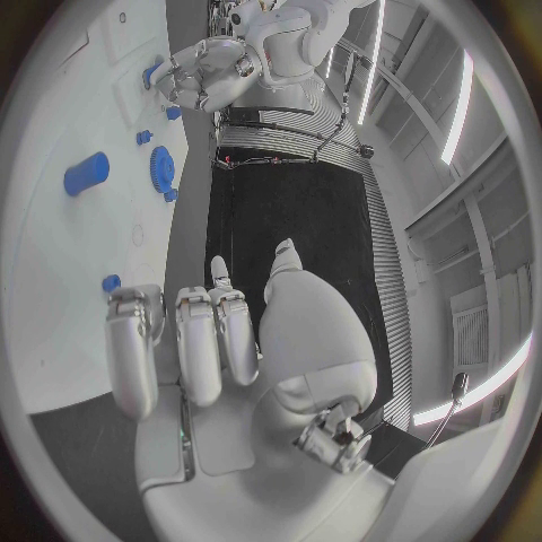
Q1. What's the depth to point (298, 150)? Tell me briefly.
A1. The camera is 1090 mm from point (298, 150).

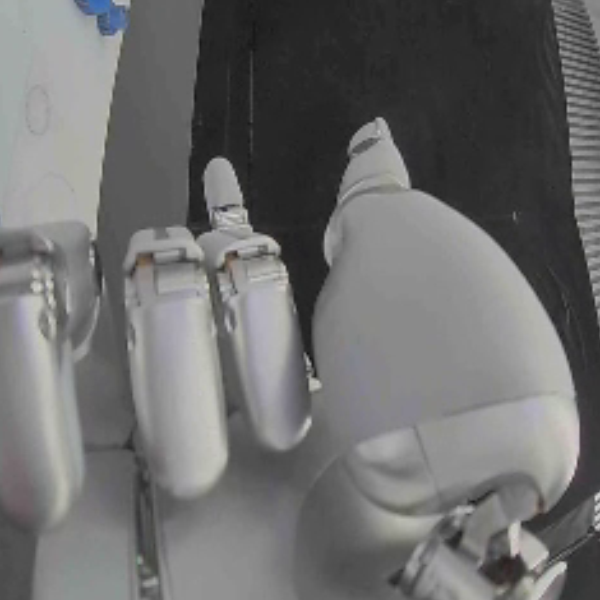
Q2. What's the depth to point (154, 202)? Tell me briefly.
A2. The camera is 400 mm from point (154, 202).

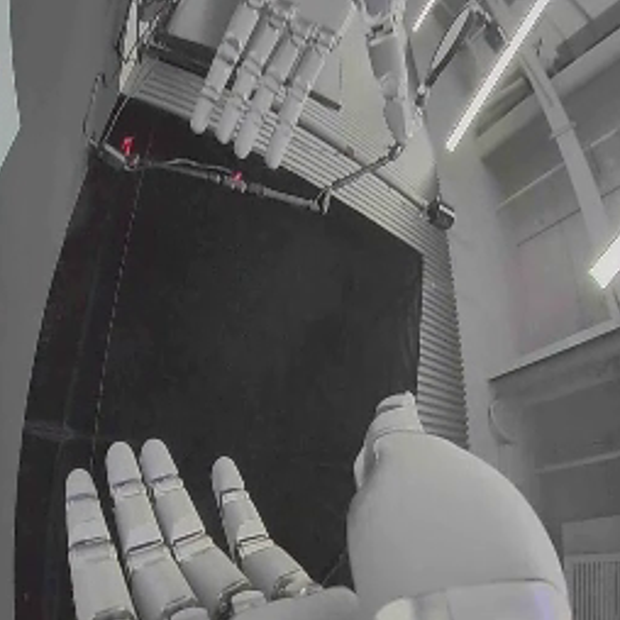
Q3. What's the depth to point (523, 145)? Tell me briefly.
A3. The camera is 2858 mm from point (523, 145).

